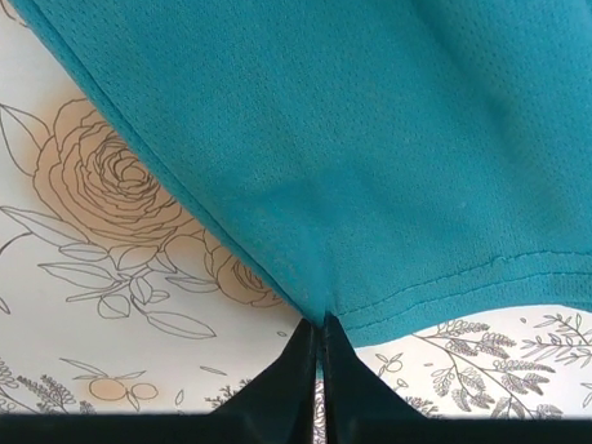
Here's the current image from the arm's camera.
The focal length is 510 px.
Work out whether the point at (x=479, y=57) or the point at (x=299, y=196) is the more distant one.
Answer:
The point at (x=299, y=196).
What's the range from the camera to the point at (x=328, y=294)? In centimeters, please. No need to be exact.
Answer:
About 14 centimetres.
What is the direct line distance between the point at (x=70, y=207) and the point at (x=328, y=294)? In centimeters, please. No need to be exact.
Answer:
About 7 centimetres.
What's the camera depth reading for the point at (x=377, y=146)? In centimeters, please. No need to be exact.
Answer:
About 12 centimetres.
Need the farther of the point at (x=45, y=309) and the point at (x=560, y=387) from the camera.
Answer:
The point at (x=560, y=387).
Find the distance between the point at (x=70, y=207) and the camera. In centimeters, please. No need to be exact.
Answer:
About 12 centimetres.
